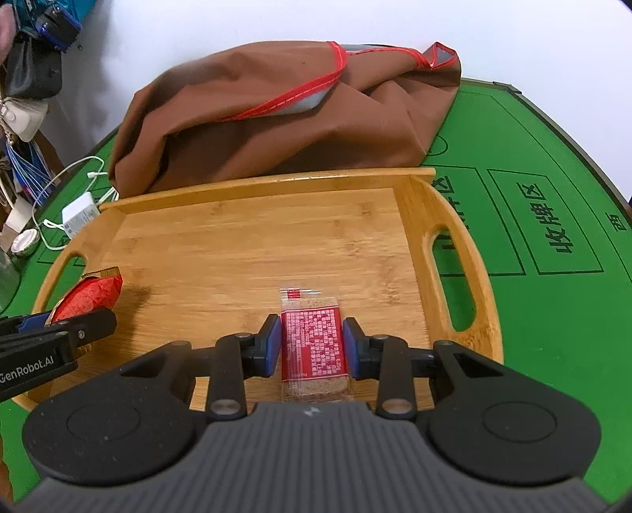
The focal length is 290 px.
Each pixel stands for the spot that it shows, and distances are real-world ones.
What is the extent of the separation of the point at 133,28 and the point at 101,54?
14.7 cm

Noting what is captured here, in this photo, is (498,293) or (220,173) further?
(220,173)

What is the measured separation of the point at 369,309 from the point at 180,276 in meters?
0.152

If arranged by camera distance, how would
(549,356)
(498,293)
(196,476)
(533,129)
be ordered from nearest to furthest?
(196,476) < (549,356) < (498,293) < (533,129)

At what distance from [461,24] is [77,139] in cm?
125.2

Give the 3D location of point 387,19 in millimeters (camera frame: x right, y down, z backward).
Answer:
(169, -516, -488)

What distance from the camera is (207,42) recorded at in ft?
1.835

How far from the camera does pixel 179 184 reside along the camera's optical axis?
286 millimetres

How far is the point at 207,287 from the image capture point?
215 millimetres

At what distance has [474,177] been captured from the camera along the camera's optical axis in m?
0.291

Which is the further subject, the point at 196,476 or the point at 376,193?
the point at 376,193

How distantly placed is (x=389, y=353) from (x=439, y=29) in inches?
28.28

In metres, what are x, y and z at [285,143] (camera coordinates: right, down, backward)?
(-0.023, -0.097, -0.252)

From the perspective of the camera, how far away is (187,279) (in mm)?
222

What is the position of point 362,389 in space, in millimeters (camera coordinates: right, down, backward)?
(26, 72, -138)

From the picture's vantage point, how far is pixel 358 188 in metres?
0.271

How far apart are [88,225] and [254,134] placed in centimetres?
20.9

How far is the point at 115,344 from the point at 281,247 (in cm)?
15.9

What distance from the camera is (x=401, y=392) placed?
0.062m

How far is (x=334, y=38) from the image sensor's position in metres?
0.542

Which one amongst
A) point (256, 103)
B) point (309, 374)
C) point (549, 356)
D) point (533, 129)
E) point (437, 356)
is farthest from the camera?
point (533, 129)

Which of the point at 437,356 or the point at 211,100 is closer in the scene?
the point at 437,356

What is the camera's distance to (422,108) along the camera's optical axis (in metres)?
0.333
